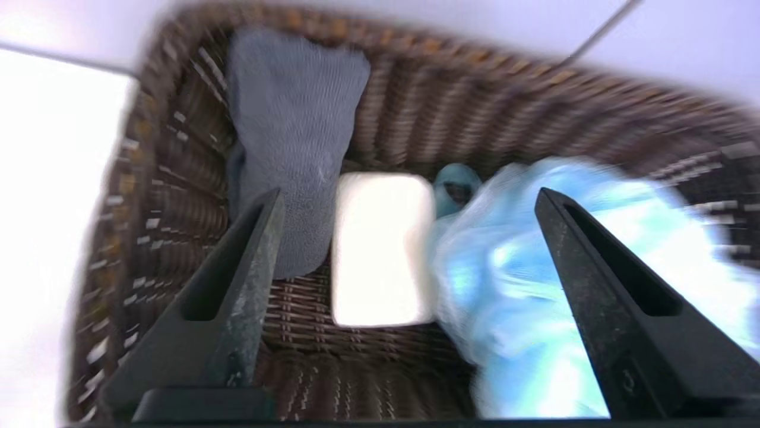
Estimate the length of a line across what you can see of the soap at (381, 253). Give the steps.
Real span ≈ 10.0 cm
Endpoints: (380, 327), (384, 172)
Apparent span = sqrt((384 - 380)^2 + (327 - 172)^2) = 155 px
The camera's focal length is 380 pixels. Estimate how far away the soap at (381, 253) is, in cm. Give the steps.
Depth = focal length * real span / apparent span = 380 * 10.0 / 155 = 24.5 cm
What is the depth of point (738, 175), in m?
0.197
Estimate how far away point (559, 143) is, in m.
0.222
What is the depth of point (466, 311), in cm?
18.9
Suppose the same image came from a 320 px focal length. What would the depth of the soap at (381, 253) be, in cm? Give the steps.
Depth = focal length * real span / apparent span = 320 * 10.0 / 155 = 20.6 cm
